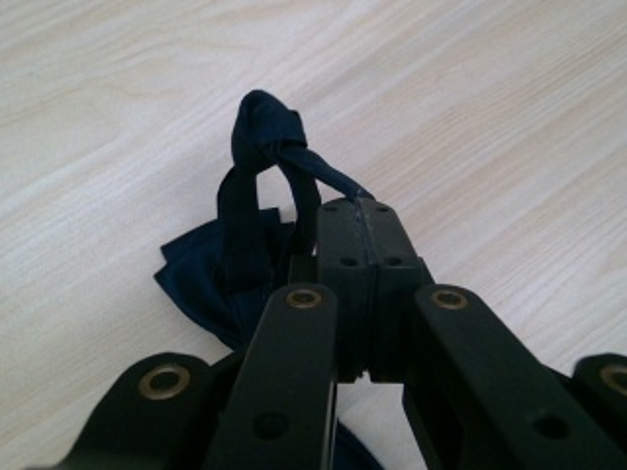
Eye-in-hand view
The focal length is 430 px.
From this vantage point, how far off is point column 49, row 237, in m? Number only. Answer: 0.169
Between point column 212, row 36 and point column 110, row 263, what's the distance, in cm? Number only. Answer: 10.9
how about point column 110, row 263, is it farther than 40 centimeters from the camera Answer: no
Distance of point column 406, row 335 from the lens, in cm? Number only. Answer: 8.4
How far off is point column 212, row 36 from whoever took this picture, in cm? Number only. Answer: 19.2
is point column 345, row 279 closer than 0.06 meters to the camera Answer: no
